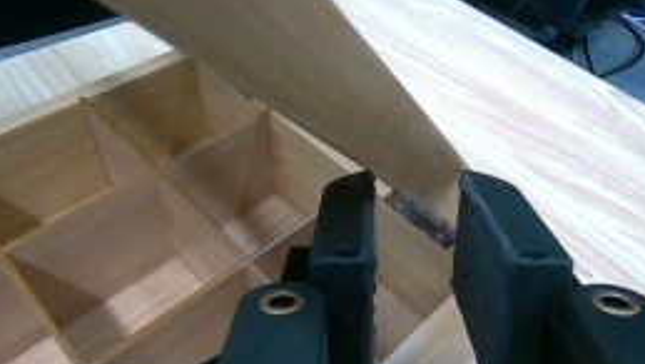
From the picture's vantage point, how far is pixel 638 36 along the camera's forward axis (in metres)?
1.663

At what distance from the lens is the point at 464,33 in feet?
1.612

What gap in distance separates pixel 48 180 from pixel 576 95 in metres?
0.384

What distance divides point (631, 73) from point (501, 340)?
1729 mm

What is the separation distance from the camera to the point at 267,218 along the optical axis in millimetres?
325

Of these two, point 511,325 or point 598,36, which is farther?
point 598,36

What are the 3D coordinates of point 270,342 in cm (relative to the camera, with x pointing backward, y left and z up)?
(-6.3, 0.6, -1.9)

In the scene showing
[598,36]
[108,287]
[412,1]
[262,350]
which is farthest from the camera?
[598,36]

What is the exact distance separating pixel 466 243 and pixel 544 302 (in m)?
0.024

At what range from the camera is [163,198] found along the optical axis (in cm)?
26.4

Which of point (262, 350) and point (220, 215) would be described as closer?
point (262, 350)

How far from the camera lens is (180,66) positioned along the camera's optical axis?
0.320m

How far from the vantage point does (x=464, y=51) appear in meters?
0.471

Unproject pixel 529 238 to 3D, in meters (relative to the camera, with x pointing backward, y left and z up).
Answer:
(-0.076, -0.030, -0.008)

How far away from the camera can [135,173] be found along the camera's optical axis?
0.938ft

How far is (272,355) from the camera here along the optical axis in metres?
0.060

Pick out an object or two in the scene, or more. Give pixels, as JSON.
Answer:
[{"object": "lid", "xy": [247, 8]}]
